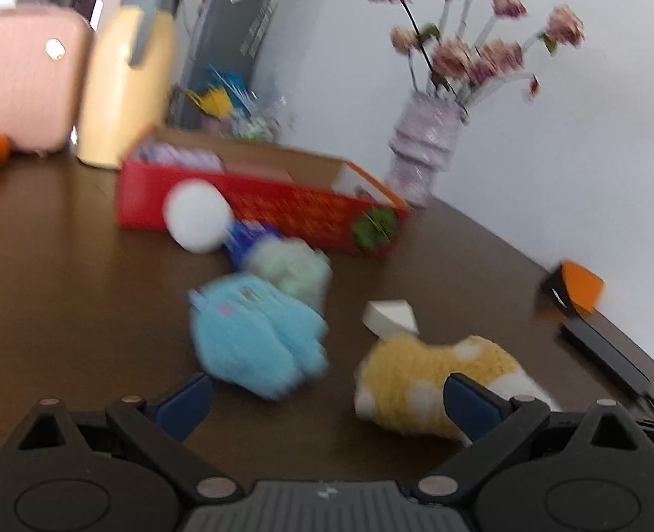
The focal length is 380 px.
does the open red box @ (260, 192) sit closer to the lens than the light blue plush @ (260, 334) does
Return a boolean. False
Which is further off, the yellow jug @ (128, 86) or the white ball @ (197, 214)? The yellow jug
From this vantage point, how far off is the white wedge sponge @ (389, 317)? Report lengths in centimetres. 30.6 centimeters
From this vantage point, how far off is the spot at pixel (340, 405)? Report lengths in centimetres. 22.9 centimeters
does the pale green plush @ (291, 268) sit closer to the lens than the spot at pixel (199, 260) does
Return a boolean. True
